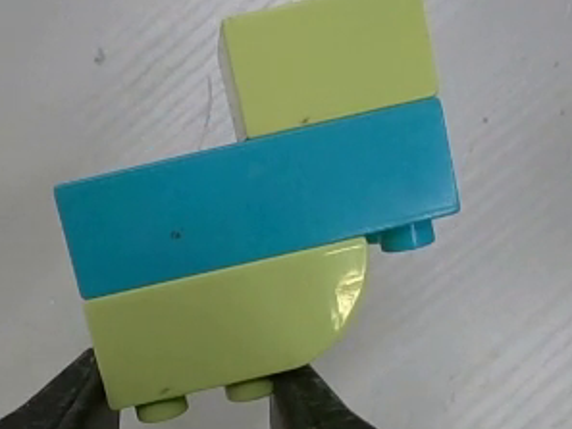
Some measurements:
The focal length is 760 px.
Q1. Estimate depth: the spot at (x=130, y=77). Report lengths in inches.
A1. 8.5

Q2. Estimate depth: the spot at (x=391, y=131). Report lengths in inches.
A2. 4.8

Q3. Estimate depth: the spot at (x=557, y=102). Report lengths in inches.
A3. 8.6

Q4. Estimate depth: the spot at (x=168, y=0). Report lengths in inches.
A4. 8.6

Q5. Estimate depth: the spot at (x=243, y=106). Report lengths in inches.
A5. 4.8

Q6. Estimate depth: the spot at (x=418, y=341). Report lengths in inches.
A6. 8.3

